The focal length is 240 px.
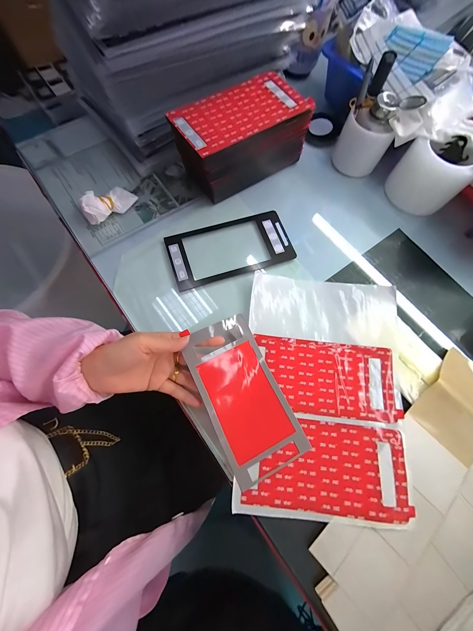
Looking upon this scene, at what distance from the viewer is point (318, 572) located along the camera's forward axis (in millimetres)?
264

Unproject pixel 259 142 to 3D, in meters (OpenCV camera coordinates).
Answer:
(0.036, -0.266, 0.367)

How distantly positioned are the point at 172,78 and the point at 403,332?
50.3 cm

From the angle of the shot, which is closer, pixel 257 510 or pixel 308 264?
pixel 257 510

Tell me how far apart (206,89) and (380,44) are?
1.068ft

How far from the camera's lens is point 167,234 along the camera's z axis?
1.303ft

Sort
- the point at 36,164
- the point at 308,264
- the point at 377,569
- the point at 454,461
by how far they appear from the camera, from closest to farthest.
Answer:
the point at 377,569 < the point at 454,461 < the point at 36,164 < the point at 308,264

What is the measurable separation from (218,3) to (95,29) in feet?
0.553

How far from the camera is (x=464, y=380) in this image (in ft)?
1.111

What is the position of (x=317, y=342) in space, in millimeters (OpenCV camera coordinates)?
(118, 39, 347)

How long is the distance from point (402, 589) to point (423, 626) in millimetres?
30

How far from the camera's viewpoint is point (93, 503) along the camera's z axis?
0.388 metres

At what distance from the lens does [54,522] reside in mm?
222

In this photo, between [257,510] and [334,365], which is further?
[334,365]

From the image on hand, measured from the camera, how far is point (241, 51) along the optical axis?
14.66 inches

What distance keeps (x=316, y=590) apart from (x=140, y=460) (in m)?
0.348

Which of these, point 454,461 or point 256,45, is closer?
point 454,461

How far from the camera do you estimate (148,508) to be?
0.428 metres

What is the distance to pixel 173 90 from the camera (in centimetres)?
37.7

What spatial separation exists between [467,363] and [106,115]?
2.258 ft

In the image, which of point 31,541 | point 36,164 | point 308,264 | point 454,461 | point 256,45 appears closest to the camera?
point 31,541

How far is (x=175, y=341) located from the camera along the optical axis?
28.6 centimetres

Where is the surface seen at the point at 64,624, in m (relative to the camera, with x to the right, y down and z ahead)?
(-0.125, 0.224, 0.173)
